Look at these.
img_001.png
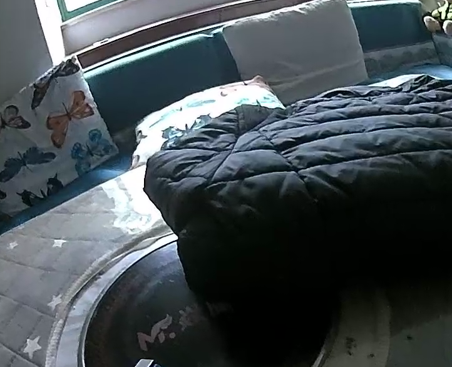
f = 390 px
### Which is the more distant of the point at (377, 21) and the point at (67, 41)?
The farther one is the point at (67, 41).

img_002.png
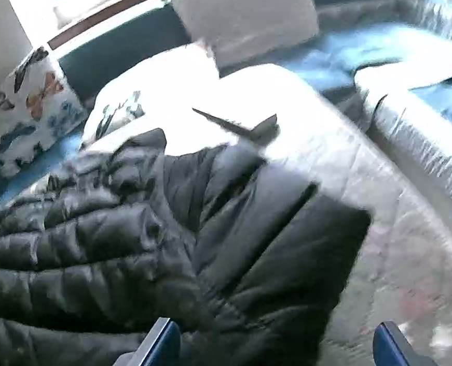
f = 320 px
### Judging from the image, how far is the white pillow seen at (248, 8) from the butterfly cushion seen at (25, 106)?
About 114 cm apart.

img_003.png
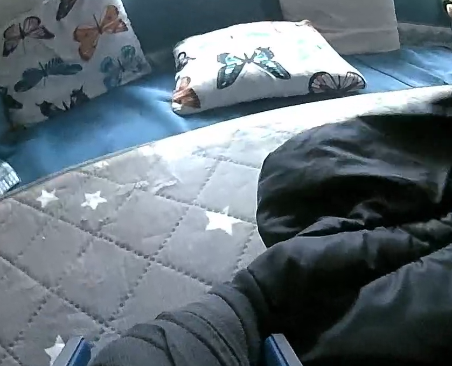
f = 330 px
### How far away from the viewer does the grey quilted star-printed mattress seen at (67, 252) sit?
Somewhere near 20 cm.

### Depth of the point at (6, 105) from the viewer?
Looks like 110 cm.

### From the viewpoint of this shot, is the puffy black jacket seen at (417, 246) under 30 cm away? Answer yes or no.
Yes.

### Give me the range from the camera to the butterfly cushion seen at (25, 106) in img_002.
It's 134 cm away.

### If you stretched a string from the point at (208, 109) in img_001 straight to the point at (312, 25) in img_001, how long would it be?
About 61 cm, straight-line.

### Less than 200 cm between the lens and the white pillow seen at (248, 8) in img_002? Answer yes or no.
Yes.

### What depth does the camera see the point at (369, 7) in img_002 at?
That's 134 cm.

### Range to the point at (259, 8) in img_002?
Depth: 129 cm.

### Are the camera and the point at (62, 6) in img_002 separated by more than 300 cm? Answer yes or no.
No.

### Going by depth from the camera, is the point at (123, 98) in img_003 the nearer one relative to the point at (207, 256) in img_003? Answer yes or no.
No.

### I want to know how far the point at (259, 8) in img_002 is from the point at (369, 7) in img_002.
~57 cm

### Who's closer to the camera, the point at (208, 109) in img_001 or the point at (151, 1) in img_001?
The point at (208, 109) in img_001 is closer to the camera.

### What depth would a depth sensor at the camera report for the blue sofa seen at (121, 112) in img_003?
102 cm from the camera.

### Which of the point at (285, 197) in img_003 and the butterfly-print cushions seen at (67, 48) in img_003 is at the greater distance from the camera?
The butterfly-print cushions seen at (67, 48) in img_003 is the farther one.

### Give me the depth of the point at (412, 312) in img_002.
Somewhere near 15 cm.

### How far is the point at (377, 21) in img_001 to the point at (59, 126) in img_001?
Estimated: 146 cm.

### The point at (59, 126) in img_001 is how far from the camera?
144 cm or so.

